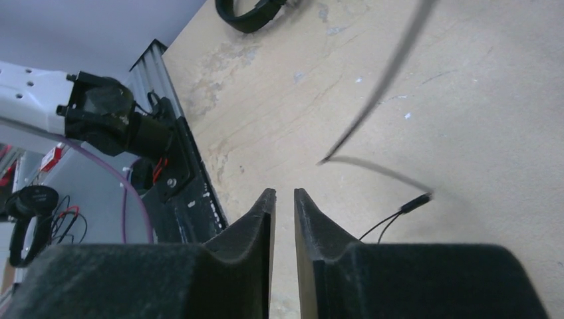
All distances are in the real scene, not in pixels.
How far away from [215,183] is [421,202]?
257 mm

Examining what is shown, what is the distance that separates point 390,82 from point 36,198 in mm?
738

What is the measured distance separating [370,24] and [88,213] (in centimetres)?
58.7

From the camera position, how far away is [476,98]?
242 millimetres

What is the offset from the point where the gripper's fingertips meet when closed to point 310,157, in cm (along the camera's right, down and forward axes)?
(2.7, -2.2, 16.8)

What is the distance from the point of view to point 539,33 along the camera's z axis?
0.231 m

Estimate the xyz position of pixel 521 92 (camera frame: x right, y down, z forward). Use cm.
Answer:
(18.4, -5.6, 22.5)

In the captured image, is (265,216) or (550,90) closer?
(265,216)

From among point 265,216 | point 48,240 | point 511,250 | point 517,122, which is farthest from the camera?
point 48,240

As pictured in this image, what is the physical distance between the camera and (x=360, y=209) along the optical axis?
26.9cm

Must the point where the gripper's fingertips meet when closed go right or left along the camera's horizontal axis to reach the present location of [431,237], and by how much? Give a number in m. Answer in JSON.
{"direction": "right", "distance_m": 0.117}

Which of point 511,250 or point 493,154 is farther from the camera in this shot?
point 493,154

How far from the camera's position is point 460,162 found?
9.23 inches

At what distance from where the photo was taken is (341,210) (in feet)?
0.916

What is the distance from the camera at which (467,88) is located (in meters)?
0.248

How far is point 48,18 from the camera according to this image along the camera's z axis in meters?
0.525

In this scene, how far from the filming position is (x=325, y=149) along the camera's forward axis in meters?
0.310

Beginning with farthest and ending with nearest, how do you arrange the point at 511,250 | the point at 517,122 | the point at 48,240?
the point at 48,240, the point at 517,122, the point at 511,250

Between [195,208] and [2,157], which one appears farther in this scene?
[2,157]

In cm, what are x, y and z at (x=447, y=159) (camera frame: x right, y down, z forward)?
(13.4, -0.4, 24.1)

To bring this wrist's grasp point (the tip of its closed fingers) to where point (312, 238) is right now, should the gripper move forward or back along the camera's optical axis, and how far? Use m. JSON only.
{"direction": "back", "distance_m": 0.067}

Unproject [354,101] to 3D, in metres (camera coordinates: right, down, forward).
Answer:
(0.071, -0.067, 0.308)

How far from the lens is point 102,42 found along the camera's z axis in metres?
0.589

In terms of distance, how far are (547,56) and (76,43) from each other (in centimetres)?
73.2

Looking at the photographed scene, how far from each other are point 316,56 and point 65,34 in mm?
517

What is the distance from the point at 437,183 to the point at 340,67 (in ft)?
0.557

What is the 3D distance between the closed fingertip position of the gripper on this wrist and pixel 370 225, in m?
0.140
